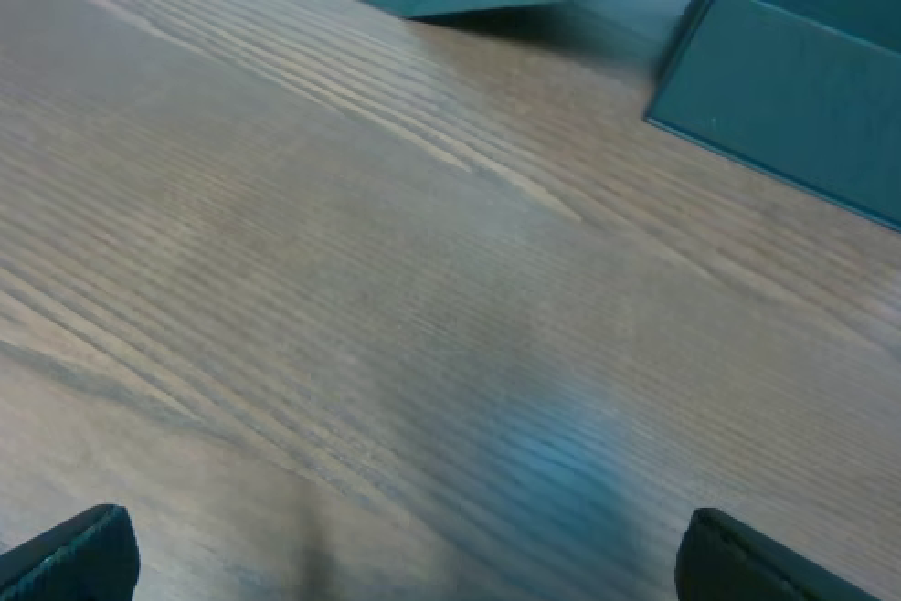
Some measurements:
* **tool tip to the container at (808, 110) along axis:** 26 centimeters
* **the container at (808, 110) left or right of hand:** right
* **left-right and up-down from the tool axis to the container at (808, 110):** 21 centimeters to the right, then 4 centimeters up
